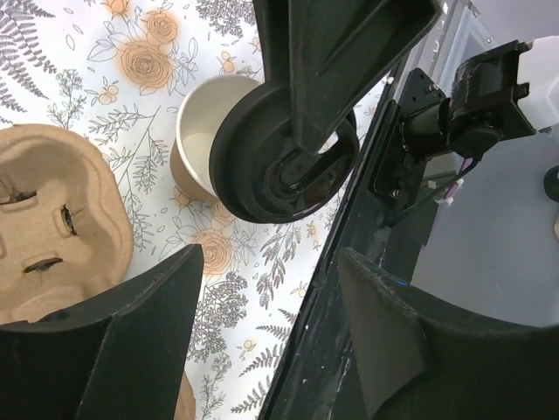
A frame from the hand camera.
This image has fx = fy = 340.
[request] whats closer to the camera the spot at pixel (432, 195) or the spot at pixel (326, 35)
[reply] The spot at pixel (326, 35)
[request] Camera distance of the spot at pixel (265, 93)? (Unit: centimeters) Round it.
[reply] 16 centimetres
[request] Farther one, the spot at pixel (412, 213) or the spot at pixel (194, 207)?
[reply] The spot at pixel (412, 213)
